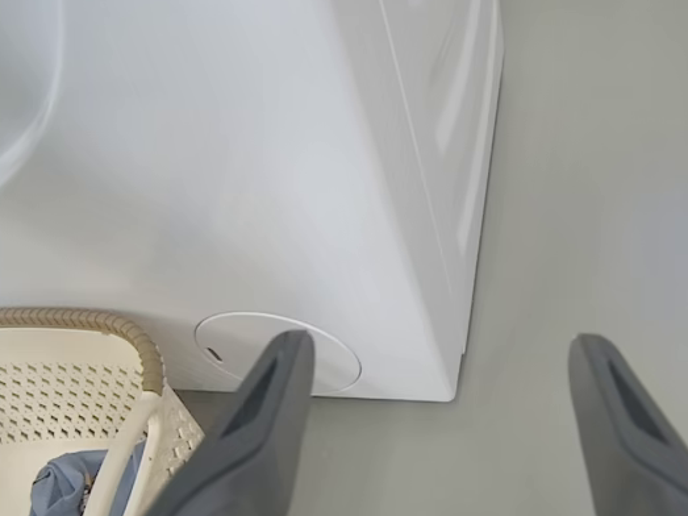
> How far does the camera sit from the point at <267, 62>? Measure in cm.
23.0
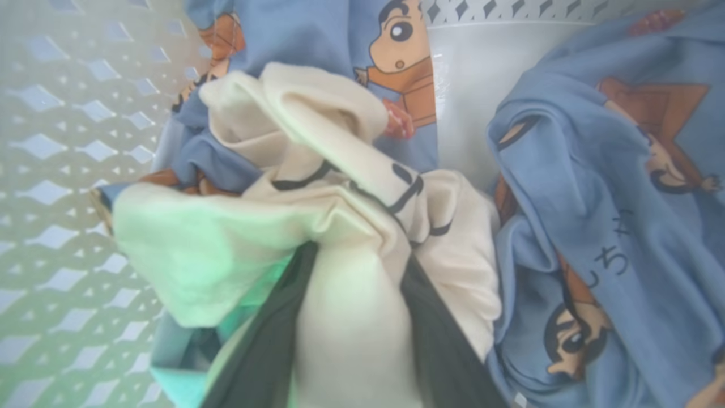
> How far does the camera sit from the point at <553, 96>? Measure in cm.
7.2
